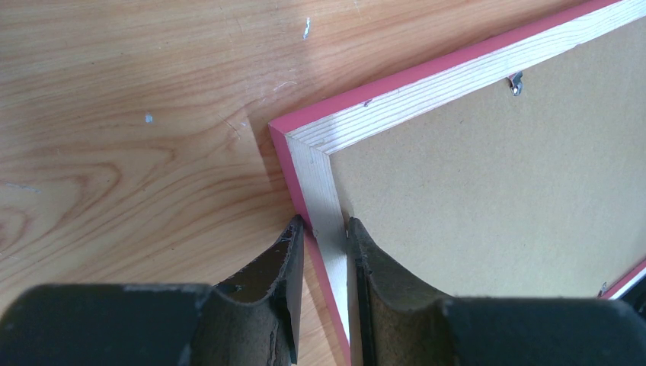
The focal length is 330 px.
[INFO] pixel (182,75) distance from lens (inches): 4
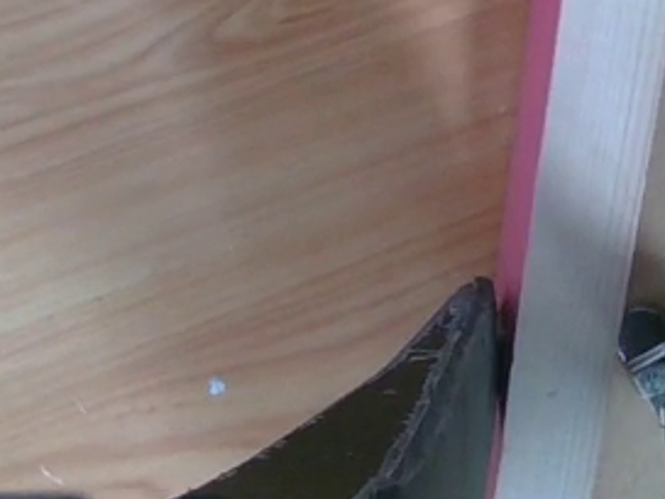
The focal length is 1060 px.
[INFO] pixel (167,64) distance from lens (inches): 6
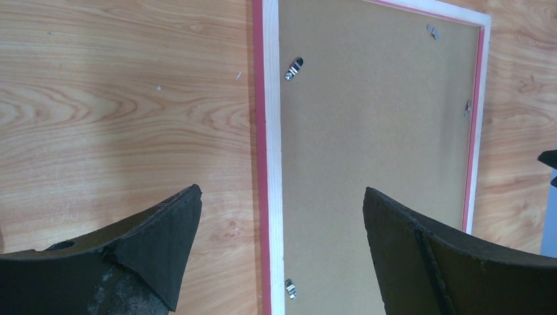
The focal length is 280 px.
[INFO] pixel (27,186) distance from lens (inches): 7
